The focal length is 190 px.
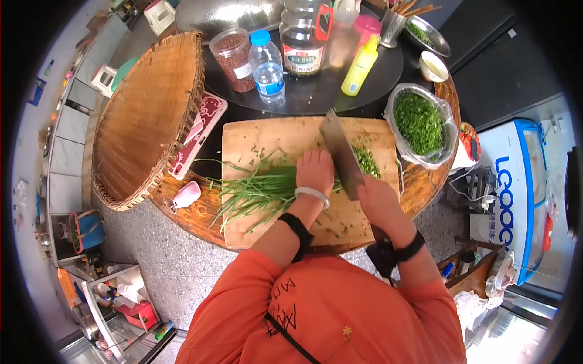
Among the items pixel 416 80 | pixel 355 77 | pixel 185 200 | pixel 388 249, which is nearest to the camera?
pixel 388 249

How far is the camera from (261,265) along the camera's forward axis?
0.852 ft

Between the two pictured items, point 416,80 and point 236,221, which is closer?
point 236,221

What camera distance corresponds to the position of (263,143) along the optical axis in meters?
0.42

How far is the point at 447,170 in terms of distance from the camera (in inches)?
18.67

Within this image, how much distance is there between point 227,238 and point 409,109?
22.62 inches

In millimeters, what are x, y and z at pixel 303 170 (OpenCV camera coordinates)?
(13, -46, 379)

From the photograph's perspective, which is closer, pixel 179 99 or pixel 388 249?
pixel 388 249

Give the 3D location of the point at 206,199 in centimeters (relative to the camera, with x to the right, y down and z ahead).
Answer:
(-22.7, 1.6, 43.6)

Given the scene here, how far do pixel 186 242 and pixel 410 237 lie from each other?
144.0 cm

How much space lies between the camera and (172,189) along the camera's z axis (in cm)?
44.2

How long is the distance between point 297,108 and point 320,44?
26.9 centimetres

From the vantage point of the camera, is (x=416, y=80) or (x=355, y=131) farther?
(x=416, y=80)

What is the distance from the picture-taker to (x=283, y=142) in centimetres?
42.4

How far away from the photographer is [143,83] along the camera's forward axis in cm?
42.6

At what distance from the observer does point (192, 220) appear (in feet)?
1.45

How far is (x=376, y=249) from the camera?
28.8 cm

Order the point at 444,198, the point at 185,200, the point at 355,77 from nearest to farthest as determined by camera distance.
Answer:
the point at 355,77 < the point at 185,200 < the point at 444,198

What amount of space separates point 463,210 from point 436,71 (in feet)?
4.83

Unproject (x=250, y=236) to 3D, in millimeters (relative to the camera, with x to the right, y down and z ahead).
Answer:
(-105, 100, 411)

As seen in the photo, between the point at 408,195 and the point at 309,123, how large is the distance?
32.8 centimetres

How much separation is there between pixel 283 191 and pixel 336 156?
0.14 meters

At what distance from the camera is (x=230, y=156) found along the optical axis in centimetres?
42.6
